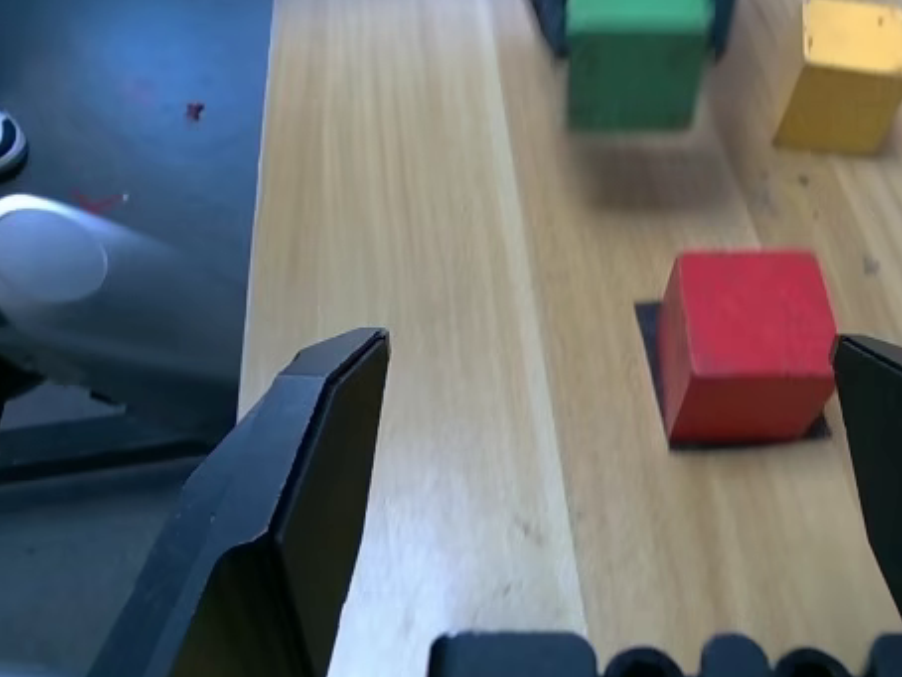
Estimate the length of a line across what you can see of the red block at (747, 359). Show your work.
Physical span ≈ 5.3 cm
Edges: (747, 251), (747, 443)
Apparent span = 443 - 251 = 192 px
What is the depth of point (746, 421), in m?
0.209
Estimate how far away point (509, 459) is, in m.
0.216
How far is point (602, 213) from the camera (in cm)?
26.6
